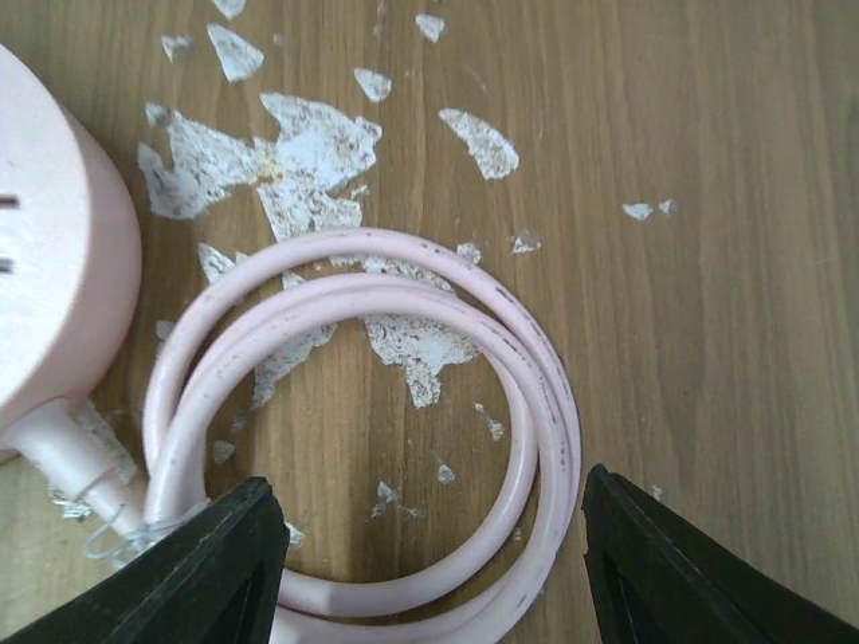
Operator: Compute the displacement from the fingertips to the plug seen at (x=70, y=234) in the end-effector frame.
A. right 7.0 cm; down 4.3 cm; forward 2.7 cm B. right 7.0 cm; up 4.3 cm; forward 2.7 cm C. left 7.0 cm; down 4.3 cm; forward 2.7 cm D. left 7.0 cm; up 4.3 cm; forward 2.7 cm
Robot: D
